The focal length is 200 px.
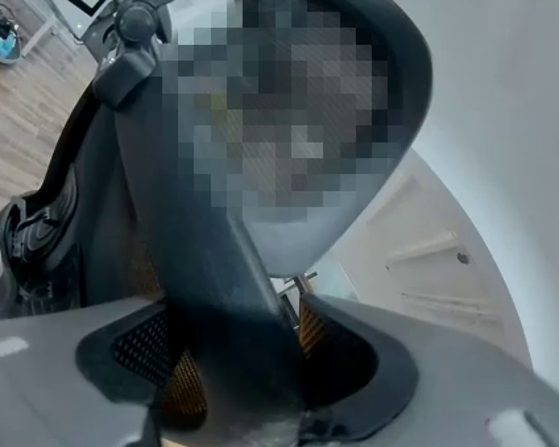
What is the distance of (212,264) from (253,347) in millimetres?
53

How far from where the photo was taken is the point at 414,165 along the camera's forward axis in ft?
4.476

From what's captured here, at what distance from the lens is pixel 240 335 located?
0.105 metres

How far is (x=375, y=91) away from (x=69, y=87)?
243.1cm

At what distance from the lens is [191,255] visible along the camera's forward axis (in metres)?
0.100

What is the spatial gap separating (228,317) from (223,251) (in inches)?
1.47

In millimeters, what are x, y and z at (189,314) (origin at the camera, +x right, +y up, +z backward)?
(-49, -53, -103)

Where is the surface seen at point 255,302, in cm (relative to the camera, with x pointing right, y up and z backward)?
(-1.2, -4.3, -10.6)

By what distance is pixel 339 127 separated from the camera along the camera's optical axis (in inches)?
5.33

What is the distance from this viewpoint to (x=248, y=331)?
10.5 centimetres

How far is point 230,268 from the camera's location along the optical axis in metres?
0.103

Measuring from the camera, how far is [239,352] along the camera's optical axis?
105mm

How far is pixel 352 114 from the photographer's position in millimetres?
136

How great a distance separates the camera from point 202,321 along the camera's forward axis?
0.103 metres

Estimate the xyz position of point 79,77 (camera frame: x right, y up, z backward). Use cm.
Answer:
(-210.5, 154.4, -111.9)

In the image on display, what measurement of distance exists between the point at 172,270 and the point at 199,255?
20 millimetres

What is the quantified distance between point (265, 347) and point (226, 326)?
2.5 cm

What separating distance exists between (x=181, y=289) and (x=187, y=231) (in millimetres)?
33
